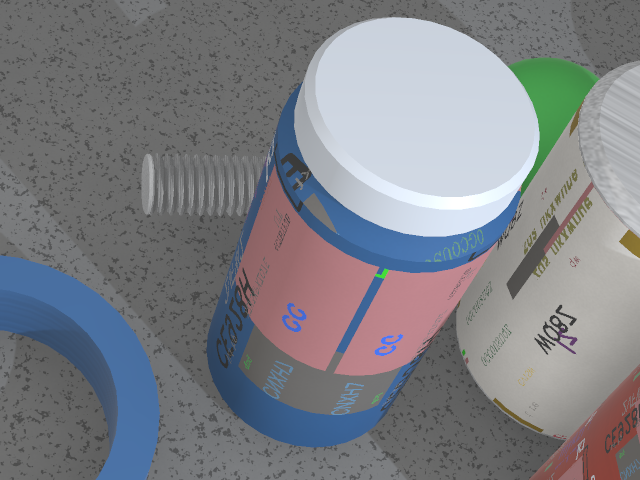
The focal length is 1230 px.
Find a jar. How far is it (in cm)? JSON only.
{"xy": [367, 226], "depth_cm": 28.4}
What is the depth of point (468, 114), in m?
0.29
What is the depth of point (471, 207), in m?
0.28
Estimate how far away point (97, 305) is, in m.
0.36
